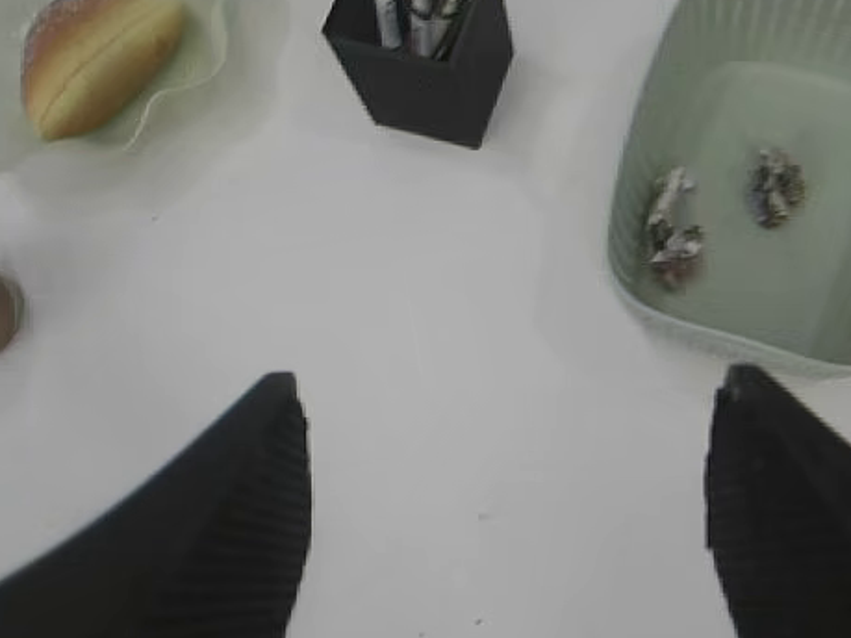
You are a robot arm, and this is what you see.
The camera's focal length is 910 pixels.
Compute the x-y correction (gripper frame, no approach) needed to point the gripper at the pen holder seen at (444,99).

Aligning the claw with the pen holder seen at (444,99) in the tool frame takes 2.6cm left and 8.0cm down.

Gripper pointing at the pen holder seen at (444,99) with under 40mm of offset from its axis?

no

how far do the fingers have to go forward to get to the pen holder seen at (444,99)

Measured along the approach axis, the fingertips are short of the pen holder seen at (444,99) by 37.9cm.

